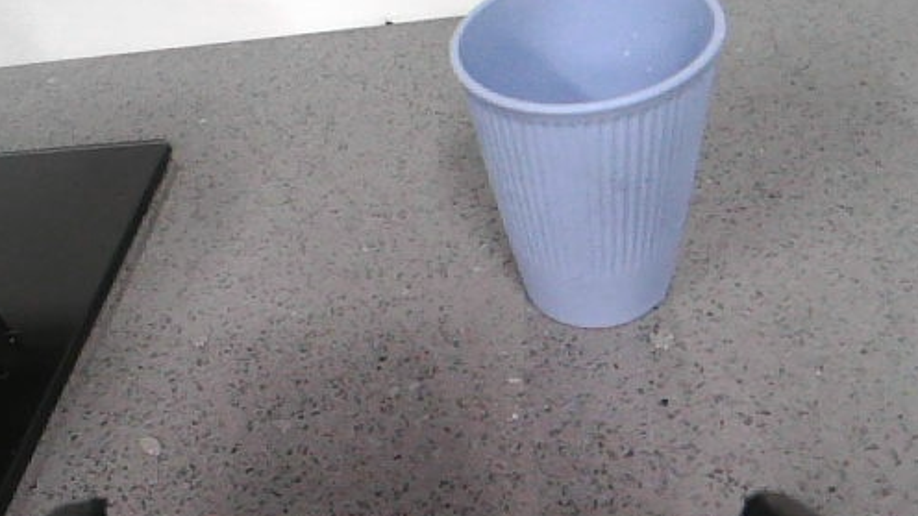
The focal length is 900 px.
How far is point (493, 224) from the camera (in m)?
0.387
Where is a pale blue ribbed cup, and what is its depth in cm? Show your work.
Location: (585, 63)
Opposite edges: (473, 117), (696, 164)
Size in pixels = sqrt((696 - 473)^2 + (164 - 117)^2) = 228 px
Real size ≈ 7.1 cm
Distance = focal length * real size / size in pixels = 900 * 7.1 / 228 = 28.0 cm
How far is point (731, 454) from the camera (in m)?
0.290
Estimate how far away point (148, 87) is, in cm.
51.5
